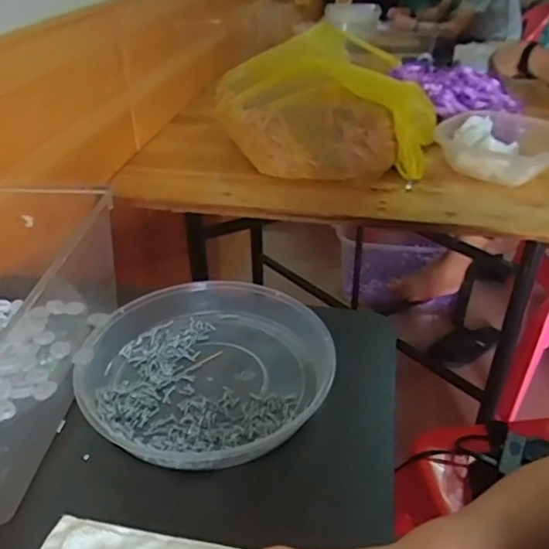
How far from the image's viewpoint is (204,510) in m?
0.461

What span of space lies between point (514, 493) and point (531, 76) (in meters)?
1.403

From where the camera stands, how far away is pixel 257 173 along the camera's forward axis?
1.003 m

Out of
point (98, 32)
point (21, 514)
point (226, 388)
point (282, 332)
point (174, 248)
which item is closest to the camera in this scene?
point (21, 514)

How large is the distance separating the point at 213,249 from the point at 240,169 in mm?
886

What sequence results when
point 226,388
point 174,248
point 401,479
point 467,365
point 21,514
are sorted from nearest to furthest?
point 21,514, point 226,388, point 401,479, point 174,248, point 467,365

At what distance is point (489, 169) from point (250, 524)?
0.707m

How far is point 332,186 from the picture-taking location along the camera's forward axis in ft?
3.002

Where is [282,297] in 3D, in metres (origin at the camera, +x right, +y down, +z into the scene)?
(0.009, 0.025, 0.593)

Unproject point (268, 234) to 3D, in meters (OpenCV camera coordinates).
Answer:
(-0.020, -0.140, 1.930)

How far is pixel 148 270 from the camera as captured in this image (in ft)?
4.532

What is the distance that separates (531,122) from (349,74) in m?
0.410

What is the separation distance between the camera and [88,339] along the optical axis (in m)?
0.577

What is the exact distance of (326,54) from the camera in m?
1.001

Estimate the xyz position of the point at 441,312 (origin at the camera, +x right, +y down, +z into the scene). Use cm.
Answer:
(58.5, 13.1, 192.2)

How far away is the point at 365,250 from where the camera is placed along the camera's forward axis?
1.851m

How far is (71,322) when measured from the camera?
603mm

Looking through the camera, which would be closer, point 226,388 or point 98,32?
point 226,388

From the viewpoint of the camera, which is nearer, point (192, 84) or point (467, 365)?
point (192, 84)

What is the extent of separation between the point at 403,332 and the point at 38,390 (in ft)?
5.460

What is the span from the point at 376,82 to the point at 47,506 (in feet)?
2.502

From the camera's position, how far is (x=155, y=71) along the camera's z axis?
115.1 centimetres

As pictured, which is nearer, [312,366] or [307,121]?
[312,366]
